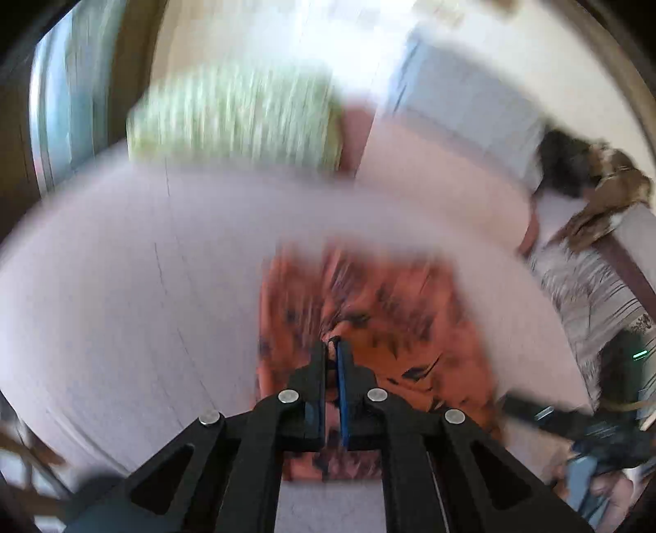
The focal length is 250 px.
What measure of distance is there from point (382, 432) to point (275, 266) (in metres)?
0.225

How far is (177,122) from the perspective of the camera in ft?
1.140

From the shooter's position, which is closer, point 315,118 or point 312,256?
point 312,256

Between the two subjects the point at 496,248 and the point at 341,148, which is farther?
the point at 496,248

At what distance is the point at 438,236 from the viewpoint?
55.5 cm

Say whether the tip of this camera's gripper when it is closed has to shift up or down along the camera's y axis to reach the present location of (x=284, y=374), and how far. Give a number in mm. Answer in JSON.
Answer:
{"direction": "down", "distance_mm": 39}

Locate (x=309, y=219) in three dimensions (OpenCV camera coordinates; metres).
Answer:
(-0.031, -0.099, 0.410)

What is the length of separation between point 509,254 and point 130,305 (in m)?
0.961

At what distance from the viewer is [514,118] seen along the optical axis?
0.541m

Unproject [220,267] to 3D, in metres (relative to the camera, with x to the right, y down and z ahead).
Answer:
(-0.126, -0.014, 0.277)

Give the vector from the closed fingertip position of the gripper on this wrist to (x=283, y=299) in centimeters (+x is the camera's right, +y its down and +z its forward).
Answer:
(-4.2, -1.5, 10.5)

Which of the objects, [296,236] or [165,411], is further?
[296,236]

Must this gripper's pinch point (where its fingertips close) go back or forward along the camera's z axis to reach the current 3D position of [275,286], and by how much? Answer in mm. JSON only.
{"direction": "forward", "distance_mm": 112}

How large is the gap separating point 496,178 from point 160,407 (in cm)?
93.6

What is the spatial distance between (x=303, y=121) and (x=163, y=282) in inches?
15.80

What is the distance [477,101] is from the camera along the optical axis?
21.27 inches

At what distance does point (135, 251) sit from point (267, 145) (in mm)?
322

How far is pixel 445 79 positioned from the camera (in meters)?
0.524

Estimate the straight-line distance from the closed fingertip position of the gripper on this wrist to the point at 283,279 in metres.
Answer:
0.132

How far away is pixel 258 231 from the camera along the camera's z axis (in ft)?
1.138

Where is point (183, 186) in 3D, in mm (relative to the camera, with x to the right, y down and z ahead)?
(-255, -163, 371)

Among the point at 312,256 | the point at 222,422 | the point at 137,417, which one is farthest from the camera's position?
the point at 312,256

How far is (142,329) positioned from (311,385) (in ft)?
0.659

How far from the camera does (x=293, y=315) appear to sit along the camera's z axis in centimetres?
22.8

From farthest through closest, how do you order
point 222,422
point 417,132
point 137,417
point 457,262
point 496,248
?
point 496,248, point 417,132, point 457,262, point 137,417, point 222,422

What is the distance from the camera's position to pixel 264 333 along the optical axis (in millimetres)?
204

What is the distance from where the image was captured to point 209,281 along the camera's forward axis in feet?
0.842
